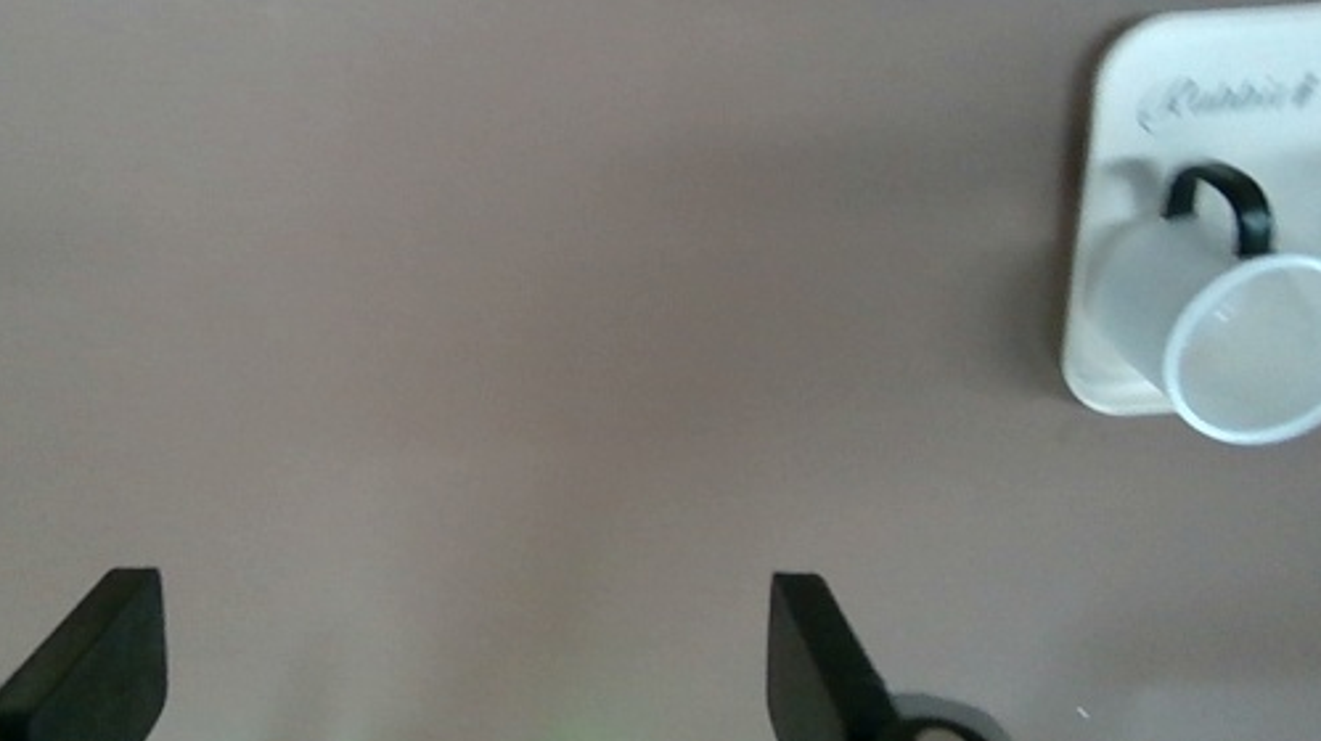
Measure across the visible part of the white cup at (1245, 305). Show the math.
True size ≈ 8.3 cm
Opposite edges: (1163, 392), (1295, 254)
Apparent size = √((1295 - 1163)² + (392 - 254)²) = 191 px
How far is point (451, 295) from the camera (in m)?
0.56
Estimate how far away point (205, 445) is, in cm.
59.2
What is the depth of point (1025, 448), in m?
0.59
